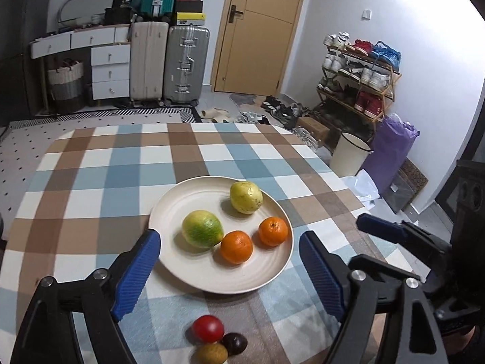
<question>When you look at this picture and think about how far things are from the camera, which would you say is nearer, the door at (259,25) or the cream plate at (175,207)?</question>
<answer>The cream plate is the nearer one.</answer>
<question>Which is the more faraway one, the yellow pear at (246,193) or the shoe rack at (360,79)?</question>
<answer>The shoe rack is further away.</answer>
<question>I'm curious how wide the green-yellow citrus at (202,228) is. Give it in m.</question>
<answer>Best guess: 0.05 m.</answer>
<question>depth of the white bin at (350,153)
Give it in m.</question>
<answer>Maybe 1.18 m.</answer>
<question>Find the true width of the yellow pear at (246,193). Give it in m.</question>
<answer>About 0.05 m.</answer>
